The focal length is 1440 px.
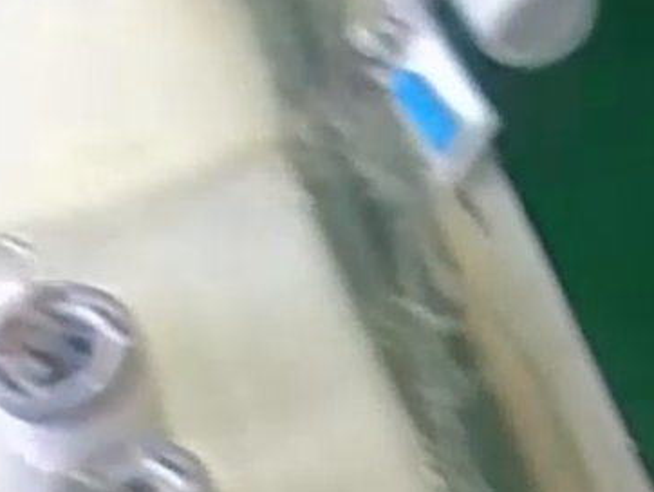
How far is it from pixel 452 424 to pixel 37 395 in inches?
6.44

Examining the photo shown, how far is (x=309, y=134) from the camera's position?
66.6 cm

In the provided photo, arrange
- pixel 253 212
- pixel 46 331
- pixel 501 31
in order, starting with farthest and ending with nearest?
pixel 501 31
pixel 253 212
pixel 46 331

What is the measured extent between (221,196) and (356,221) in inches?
2.54

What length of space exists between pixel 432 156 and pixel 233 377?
5.50 inches

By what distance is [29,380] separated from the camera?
53.1cm

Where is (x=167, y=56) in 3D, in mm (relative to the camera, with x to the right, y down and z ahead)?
(-77, -91, 700)

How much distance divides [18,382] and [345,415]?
12.9 centimetres

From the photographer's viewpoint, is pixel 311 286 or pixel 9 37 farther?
pixel 9 37

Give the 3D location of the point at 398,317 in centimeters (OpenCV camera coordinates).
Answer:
(3.0, 3.0, 61.0)

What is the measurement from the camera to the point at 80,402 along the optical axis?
52.4 cm

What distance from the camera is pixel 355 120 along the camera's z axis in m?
0.67

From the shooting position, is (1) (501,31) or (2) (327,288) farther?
(1) (501,31)

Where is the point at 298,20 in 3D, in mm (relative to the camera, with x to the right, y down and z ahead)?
(-14, -112, 721)

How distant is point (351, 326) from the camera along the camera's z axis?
58.9 cm

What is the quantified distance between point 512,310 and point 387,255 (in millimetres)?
63

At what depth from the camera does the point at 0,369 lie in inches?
21.03

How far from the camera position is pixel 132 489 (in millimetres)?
504

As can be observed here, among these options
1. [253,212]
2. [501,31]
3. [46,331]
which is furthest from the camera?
[501,31]

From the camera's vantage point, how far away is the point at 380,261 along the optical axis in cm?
62.9

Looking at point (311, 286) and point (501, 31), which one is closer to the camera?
point (311, 286)

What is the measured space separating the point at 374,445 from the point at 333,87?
19.3 centimetres

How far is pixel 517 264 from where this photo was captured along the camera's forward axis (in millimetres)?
617
